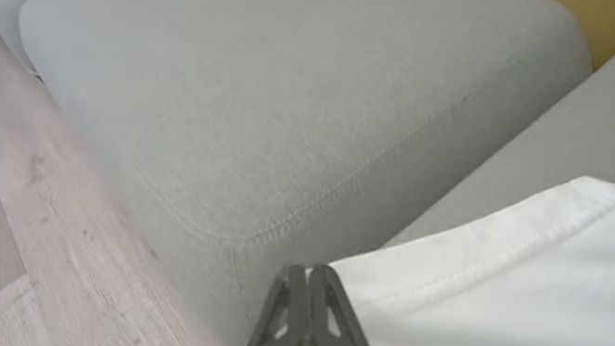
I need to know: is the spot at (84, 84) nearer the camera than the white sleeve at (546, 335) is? No
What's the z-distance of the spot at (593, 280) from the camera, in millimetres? Roughly 252 millimetres
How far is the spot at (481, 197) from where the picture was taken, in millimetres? Roughly 353 millimetres
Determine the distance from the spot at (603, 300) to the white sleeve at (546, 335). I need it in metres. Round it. Roughly 0.04 metres
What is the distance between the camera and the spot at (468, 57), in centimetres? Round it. Roughly 52 centimetres
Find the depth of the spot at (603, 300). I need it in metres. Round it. Roughly 0.24 metres
